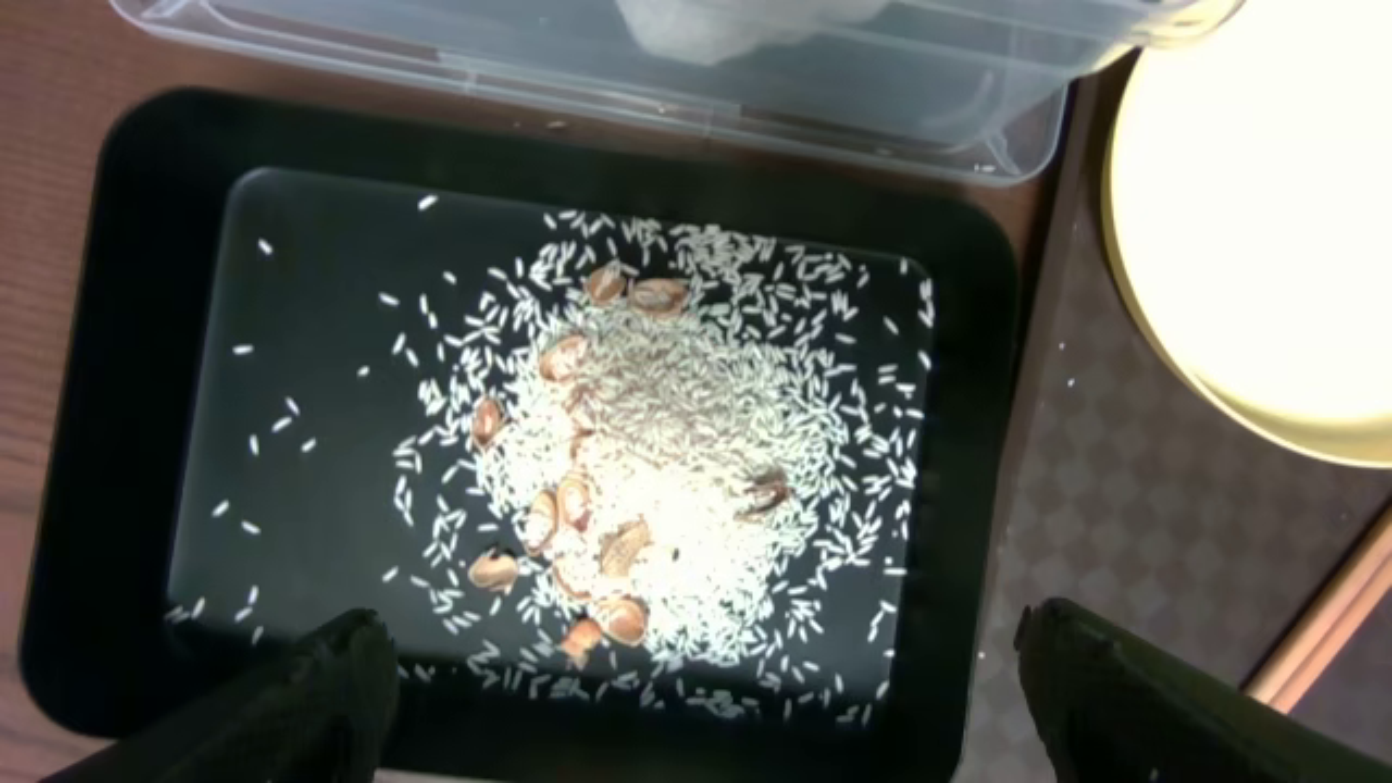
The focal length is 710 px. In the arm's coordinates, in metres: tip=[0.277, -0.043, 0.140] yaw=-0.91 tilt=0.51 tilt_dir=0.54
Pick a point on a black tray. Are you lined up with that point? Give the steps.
Black tray: at (114, 670)
Going straight down, the gripper lands at: (669, 514)
Error right in the image ≈ -0.171 m
Error up in the image ≈ -0.047 m
Image right, in the arm's axes = (cos(yaw), sin(yaw)) = (cos(-0.91), sin(-0.91)) = (0.614, -0.790)
Image up, in the arm's axes = (-sin(yaw), cos(yaw)) = (0.790, 0.614)
Move = error right × image right + error up × image up = -0.171 × (0.614, -0.790) + (-0.047) × (0.790, 0.614) = (-0.142, 0.106) m
New position = tip + move = (0.277, -0.043) + (-0.142, 0.106) = (0.135, 0.063) m
Length of the move = √((-0.142)² + 0.106²) = 0.177 m
Lined up (within 0.02 m)? 0.177 ≥ 0.02, so no
